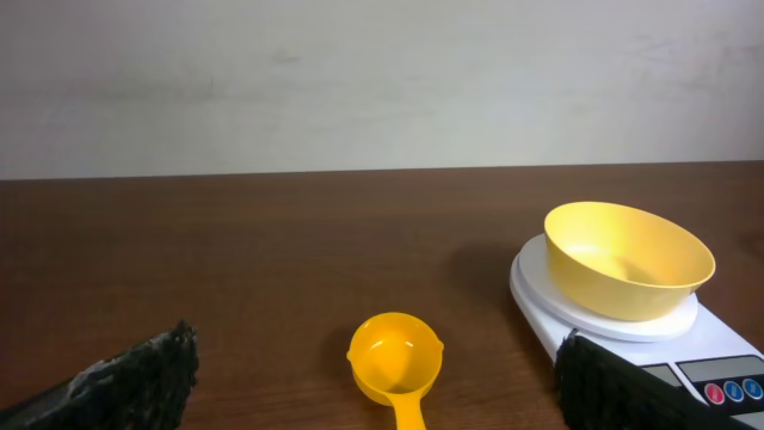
- Is the direct distance between the blue button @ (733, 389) and the gripper's fingertips at most 68 cm?
- Yes
- Moving the gripper 30 cm ahead, are its fingertips carried past the scale @ (683, 345)?
- Yes
- Considering only the image's vertical axis, to reach the blue button, which way does the bowl @ (629, 263) need to move?
- Down
- Along the horizontal axis, is the end effector right of the scale @ (683, 345)?
- No
- Is the end effector's horizontal position to the left of the bowl @ (629, 263)?
- Yes
